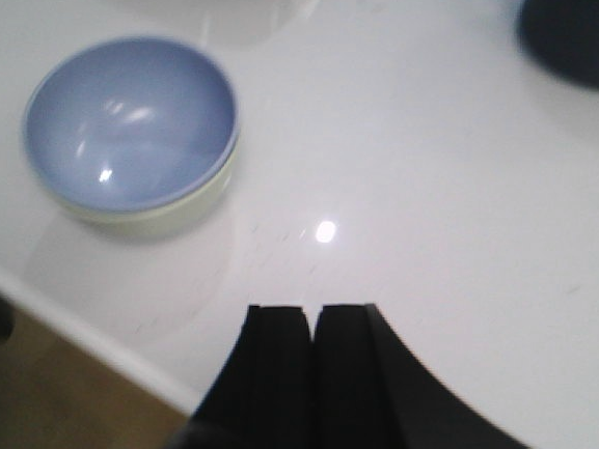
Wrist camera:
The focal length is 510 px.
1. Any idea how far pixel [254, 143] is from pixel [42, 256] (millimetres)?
Around 182mm.
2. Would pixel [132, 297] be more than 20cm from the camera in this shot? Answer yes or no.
Yes.
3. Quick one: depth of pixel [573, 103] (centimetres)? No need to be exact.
Around 46cm.
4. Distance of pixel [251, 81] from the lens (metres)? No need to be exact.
Around 0.48m.
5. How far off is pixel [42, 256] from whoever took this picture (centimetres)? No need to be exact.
Around 36cm.
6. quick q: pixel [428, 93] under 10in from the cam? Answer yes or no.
No.
